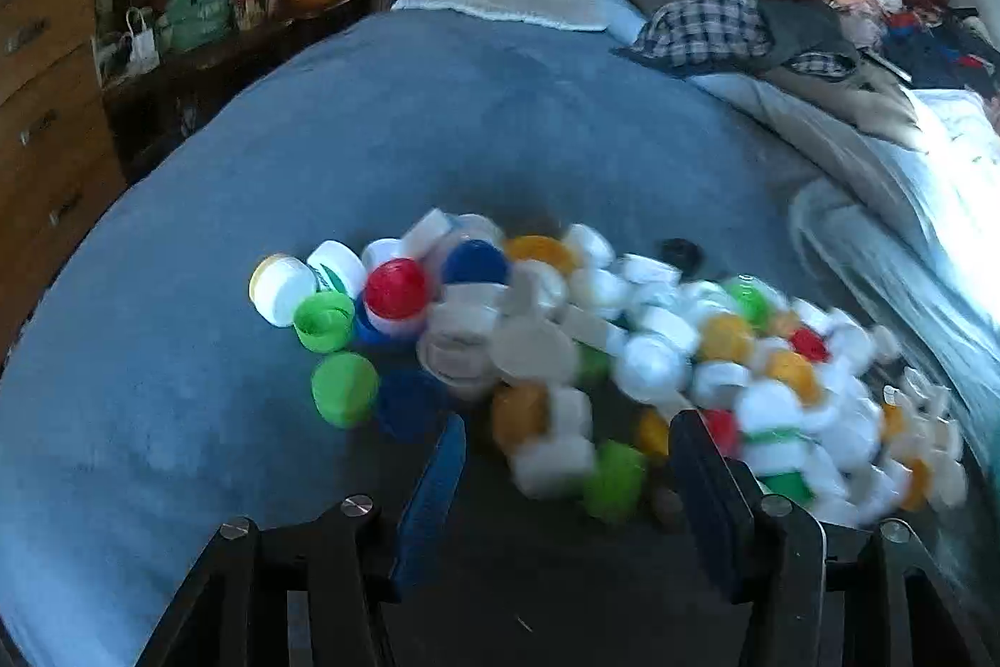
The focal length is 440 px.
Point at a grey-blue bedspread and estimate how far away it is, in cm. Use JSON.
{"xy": [546, 116], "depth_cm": 38.0}
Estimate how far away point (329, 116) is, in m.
0.306
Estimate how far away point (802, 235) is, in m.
0.357
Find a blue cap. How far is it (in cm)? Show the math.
Location: (475, 261)
Edges: (444, 261), (507, 261)
Size in the image = 507 - 444 = 63 px
Actual size ≈ 2.8 cm
Depth = focal length * actual size / size in the image = 440 * 2.8 / 63 = 19.6 cm
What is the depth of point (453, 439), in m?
0.107
